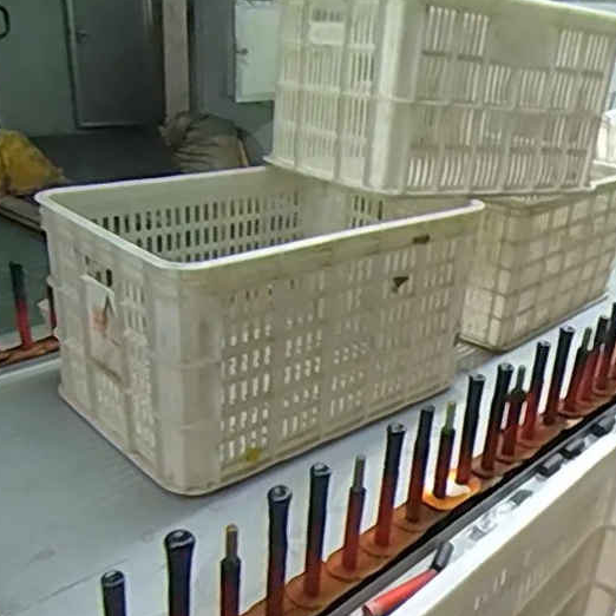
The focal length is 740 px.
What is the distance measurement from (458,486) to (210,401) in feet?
1.01

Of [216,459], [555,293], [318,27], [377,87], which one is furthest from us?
[555,293]

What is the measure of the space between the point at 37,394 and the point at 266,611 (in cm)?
59.2

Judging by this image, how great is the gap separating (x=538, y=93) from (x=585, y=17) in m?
0.13

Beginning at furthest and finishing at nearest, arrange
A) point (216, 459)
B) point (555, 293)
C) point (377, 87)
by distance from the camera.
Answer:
point (555, 293), point (377, 87), point (216, 459)

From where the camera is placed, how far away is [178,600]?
0.56 meters

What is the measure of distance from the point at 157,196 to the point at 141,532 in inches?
19.91

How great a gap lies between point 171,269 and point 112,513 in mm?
293

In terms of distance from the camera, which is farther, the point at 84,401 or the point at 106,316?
the point at 84,401

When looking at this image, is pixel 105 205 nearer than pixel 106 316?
No

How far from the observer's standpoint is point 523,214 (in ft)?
4.00

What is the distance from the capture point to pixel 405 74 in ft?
3.17

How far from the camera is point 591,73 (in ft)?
3.77

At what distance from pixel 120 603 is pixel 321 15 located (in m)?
0.86

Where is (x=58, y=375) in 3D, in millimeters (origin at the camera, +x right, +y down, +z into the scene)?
(-377, 103, 1135)

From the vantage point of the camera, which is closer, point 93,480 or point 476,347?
point 93,480

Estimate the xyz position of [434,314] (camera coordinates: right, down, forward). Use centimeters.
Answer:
(18.5, 1.0, 107.9)

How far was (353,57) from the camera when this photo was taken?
1.02m

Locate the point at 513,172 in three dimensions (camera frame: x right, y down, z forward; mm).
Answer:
(309, -202, 1123)

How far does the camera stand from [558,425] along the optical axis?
39.97 inches

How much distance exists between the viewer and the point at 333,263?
898 millimetres

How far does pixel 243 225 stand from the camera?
1.23 metres

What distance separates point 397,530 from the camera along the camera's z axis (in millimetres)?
784
